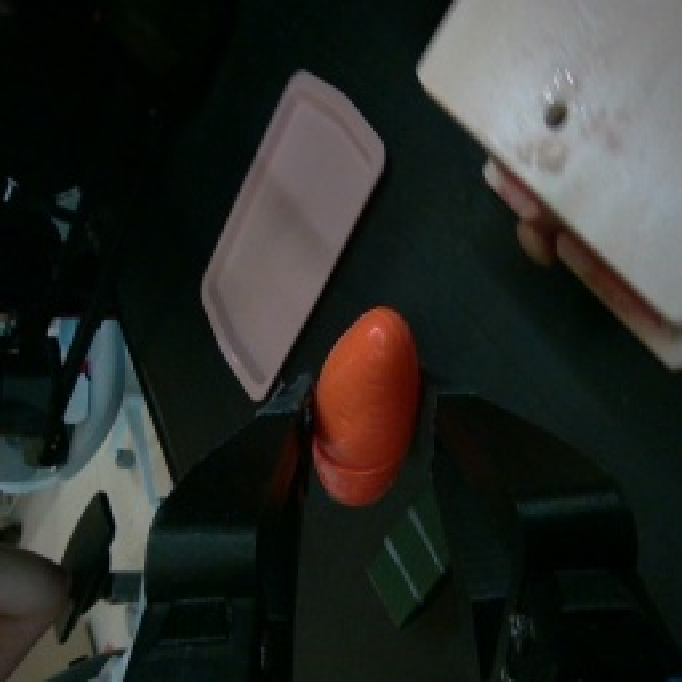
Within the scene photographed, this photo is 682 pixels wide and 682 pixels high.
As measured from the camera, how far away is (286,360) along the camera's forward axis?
0.414 metres

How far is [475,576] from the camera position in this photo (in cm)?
10.4

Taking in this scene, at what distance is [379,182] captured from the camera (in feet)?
1.264

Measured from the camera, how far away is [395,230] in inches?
14.54

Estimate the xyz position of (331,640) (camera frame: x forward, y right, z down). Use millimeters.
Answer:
(335, -7, 180)

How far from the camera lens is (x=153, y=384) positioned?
560mm

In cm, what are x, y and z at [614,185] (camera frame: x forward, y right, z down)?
(17.8, 11.8, -5.1)

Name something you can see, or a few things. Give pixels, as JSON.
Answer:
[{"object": "carrot", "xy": [366, 400]}]

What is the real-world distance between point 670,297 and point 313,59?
16.97 inches

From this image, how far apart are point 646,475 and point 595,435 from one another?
0.029 meters

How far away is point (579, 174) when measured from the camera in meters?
0.186

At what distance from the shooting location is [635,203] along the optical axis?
0.566ft

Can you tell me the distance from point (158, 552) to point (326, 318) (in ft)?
1.076

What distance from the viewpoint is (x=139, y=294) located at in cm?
63.3

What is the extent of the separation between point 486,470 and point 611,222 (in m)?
0.139

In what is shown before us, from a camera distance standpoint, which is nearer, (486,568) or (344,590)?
(486,568)

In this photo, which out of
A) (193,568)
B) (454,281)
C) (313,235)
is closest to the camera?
(193,568)

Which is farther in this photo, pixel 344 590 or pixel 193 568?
pixel 344 590
